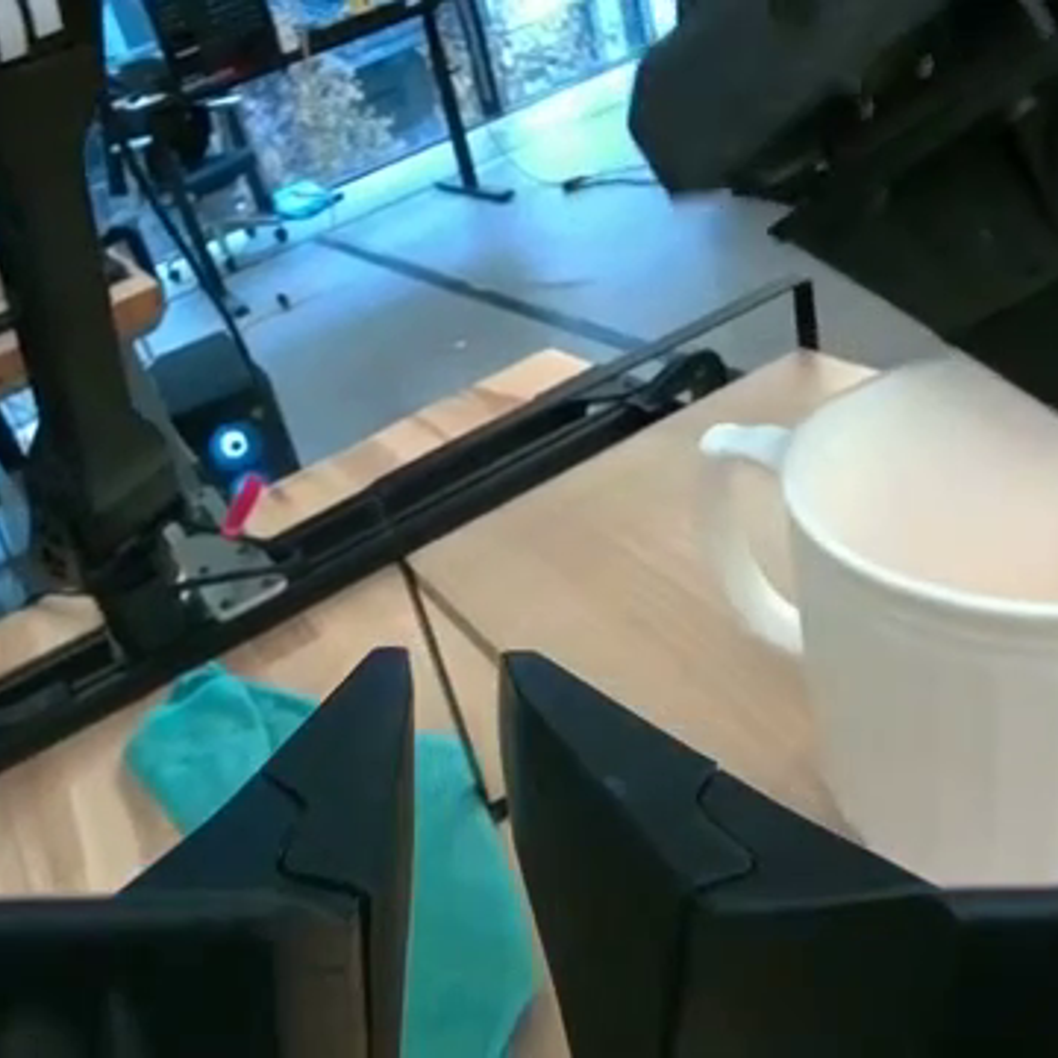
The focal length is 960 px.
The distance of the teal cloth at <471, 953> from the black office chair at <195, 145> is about 4091 mm.
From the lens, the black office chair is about 3970 mm away.
